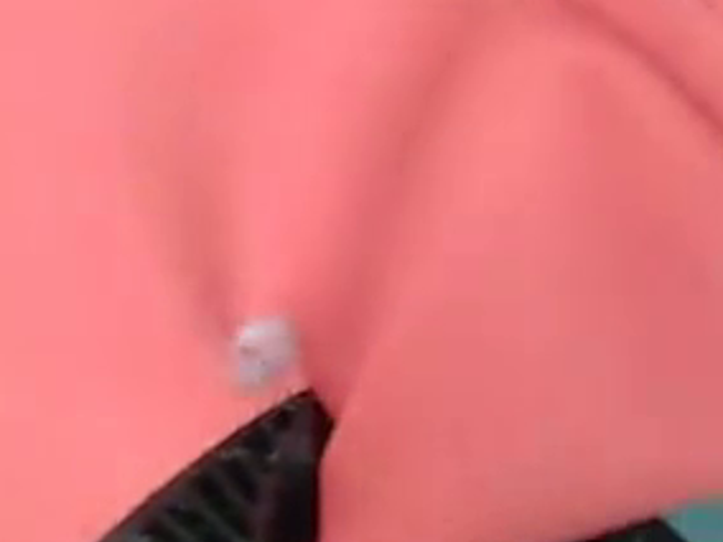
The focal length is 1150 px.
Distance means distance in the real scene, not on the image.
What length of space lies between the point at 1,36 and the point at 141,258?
1.16 inches

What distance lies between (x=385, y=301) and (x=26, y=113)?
0.047 m

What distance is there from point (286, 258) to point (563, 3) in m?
0.044

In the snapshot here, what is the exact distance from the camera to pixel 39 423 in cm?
15.5

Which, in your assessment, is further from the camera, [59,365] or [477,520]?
[59,365]

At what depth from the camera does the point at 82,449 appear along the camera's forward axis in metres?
0.154

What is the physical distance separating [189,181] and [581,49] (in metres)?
0.049

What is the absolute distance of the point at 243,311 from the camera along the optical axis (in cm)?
14.2

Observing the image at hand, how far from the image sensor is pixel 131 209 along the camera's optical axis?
0.141 meters

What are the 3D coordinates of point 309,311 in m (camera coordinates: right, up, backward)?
(-0.006, -0.005, -0.138)

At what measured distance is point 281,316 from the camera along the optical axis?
14.0cm

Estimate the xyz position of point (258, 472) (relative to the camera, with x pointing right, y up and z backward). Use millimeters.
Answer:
(-10, -20, -119)

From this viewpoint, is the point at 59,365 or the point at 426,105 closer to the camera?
the point at 426,105

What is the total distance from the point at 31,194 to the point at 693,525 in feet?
0.300

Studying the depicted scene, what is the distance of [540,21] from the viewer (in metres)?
0.119

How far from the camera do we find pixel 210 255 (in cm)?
14.1

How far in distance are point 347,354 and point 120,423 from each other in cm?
3.4

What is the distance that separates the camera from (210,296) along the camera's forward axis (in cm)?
14.2

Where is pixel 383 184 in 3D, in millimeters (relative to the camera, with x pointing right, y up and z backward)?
(2, 10, -129)

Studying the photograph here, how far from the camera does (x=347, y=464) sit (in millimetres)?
127
